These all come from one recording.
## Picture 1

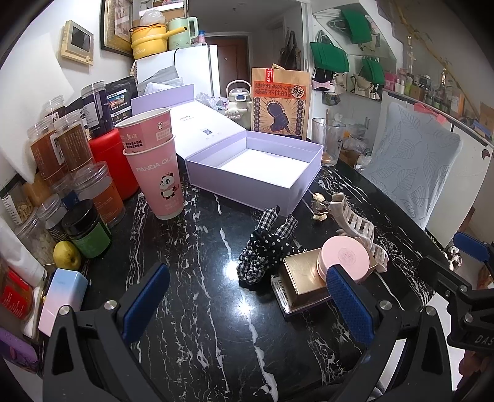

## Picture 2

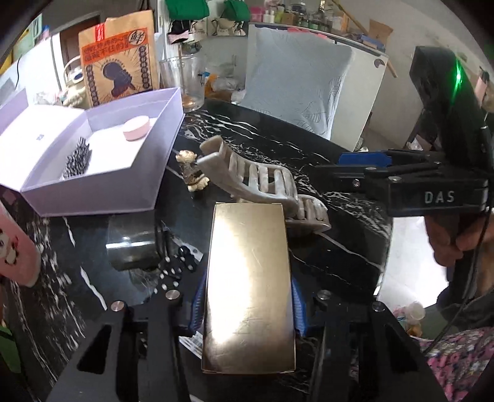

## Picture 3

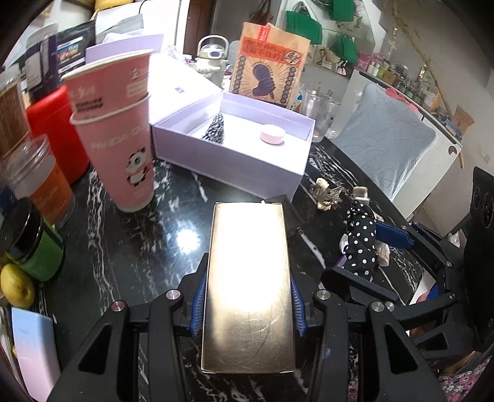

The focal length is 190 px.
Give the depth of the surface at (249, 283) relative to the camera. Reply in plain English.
Seen from the camera, the surface at (249, 283) lies at a depth of 3.5 inches.
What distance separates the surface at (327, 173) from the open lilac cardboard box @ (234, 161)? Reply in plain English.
In the real scene, the surface at (327, 173) and the open lilac cardboard box @ (234, 161) are separated by 7.6 inches, point to point.
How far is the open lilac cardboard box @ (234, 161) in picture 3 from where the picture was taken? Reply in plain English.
From the lens, the open lilac cardboard box @ (234, 161) in picture 3 is about 9.1 inches away.
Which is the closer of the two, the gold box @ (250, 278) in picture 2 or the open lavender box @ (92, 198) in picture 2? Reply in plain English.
Measured from the camera, the closer of the gold box @ (250, 278) in picture 2 and the open lavender box @ (92, 198) in picture 2 is the gold box.
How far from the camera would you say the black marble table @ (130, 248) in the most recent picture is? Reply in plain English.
The distance from the camera to the black marble table @ (130, 248) in the most recent picture comes out to 7.0 inches.
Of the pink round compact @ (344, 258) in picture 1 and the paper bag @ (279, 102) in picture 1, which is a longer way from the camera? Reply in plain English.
Between the pink round compact @ (344, 258) in picture 1 and the paper bag @ (279, 102) in picture 1, the greater distance from the camera belongs to the paper bag.
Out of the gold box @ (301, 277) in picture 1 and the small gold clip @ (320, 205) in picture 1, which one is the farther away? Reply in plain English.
Of the pair the gold box @ (301, 277) in picture 1 and the small gold clip @ (320, 205) in picture 1, the one farther out is the small gold clip.
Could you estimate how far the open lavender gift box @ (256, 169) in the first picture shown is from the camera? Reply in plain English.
The open lavender gift box @ (256, 169) in the first picture shown sits 16.8 inches from the camera.
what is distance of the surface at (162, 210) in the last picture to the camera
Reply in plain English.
In camera coordinates, the surface at (162, 210) in the last picture has a depth of 8.5 inches.
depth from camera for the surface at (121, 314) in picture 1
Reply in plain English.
From where the picture was taken, the surface at (121, 314) in picture 1 is about 2.3 inches away.
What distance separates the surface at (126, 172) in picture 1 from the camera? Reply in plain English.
The camera is separated from the surface at (126, 172) in picture 1 by 13.4 inches.
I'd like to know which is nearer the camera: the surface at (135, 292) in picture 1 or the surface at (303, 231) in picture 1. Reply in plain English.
Between the surface at (303, 231) in picture 1 and the surface at (135, 292) in picture 1, the nearer to the camera turns out to be the surface at (135, 292) in picture 1.
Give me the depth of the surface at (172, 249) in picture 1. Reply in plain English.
The camera is separated from the surface at (172, 249) in picture 1 by 10.2 inches.
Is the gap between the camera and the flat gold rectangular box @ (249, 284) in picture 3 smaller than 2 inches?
no
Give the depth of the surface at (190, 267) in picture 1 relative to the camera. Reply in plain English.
The camera depth at the surface at (190, 267) in picture 1 is 9.2 inches.
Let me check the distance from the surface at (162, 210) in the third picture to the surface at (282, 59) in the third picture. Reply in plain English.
distance from the surface at (162, 210) in the third picture to the surface at (282, 59) in the third picture is roughly 15.1 inches
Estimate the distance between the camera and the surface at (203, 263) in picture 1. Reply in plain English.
The range from the camera to the surface at (203, 263) in picture 1 is 9.5 inches.
